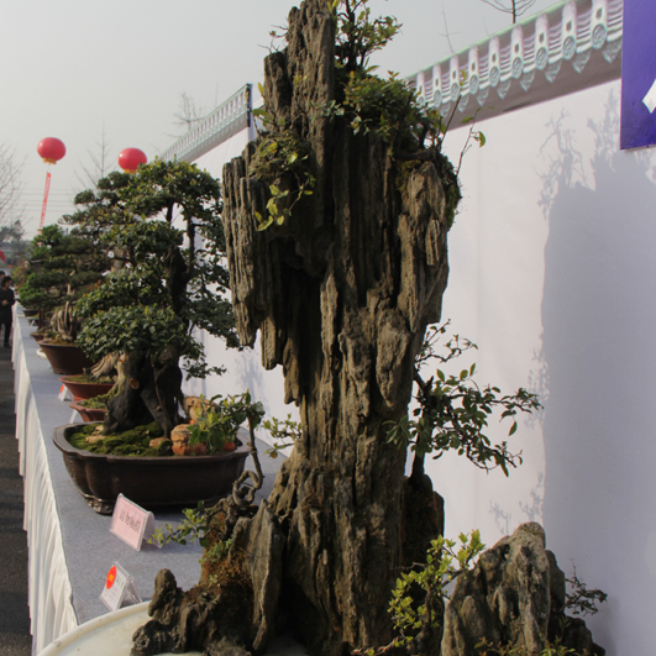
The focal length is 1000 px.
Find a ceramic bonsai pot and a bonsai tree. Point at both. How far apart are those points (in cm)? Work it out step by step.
Ceramic bonsai pot: pixel (150, 476), depth: about 350.4 cm
Bonsai tree: pixel (155, 285), depth: about 376.3 cm
Offset across the image: about 69.0 cm
Depth offset = 376.3 - 350.4 = 25.9 cm
Straight-line distance = sqrt(offset across the image^2 + depth offset^2) = sqrt(69.0^2 + 25.9^2) = 73.7 cm
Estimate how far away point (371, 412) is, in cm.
239.5
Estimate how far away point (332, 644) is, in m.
2.485
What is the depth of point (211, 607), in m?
2.514
